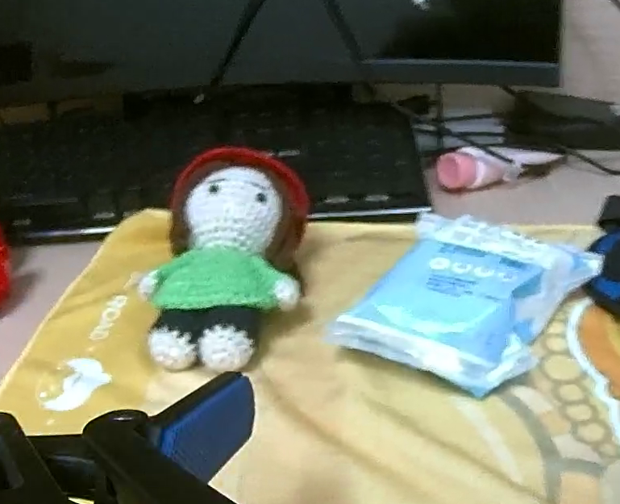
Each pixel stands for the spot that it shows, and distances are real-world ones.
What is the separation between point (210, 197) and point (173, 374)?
0.310ft

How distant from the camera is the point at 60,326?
1.045ft

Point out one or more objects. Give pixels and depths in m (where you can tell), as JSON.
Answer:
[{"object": "yellow printed cloth", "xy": [411, 451], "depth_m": 0.221}, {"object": "blue tissue pack", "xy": [451, 306], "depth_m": 0.248}, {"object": "pink tube", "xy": [476, 167], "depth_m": 0.446}, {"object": "black keyboard", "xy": [177, 160]}, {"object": "crocheted doll", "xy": [225, 256], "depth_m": 0.304}]

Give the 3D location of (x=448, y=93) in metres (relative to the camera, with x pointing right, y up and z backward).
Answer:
(0.132, 0.155, -0.566)

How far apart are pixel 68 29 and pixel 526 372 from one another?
42.7cm

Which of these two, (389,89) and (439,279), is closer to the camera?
(439,279)

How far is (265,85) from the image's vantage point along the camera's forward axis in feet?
1.600

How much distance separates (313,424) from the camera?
0.241 metres

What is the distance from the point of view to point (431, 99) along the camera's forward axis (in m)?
0.555

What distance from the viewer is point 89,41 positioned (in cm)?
45.1

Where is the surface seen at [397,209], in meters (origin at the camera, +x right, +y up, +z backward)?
(0.059, 0.029, -0.406)

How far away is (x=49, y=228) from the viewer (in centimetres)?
41.7

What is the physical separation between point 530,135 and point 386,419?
1.225 feet

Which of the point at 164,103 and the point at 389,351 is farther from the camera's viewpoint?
the point at 164,103

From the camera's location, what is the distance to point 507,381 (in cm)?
25.3

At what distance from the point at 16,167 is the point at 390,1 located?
1.041 ft

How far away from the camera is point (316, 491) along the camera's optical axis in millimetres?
211

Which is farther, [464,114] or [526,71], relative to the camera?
[464,114]
